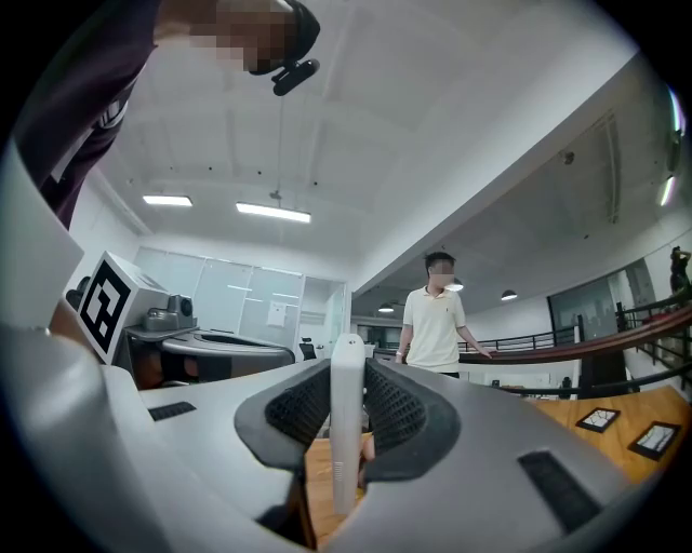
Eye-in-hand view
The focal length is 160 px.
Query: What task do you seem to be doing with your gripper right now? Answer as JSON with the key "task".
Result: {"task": "gripping or picking up a slim white object"}
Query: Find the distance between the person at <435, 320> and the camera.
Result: approx. 1.07 metres
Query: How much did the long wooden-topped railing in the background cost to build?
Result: Can't tell from the photo.
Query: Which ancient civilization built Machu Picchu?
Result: The Inca civilization built Machu Picchu.
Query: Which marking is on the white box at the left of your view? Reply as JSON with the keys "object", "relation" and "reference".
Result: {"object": "black and white square marker", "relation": "on", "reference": "white box"}
